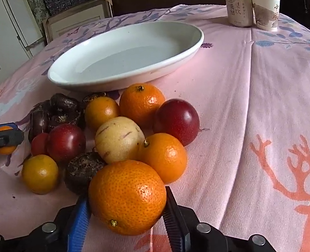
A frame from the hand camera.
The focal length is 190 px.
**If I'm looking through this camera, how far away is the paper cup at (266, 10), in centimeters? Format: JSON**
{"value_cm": 30.1}

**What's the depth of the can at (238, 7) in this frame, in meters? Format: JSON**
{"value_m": 0.338}

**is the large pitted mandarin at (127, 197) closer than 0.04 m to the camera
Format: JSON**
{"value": false}

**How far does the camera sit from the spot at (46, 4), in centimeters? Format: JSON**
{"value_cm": 124.1}

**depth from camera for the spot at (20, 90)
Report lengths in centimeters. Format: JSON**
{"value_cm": 35.2}

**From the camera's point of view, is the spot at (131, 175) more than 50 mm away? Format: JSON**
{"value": true}

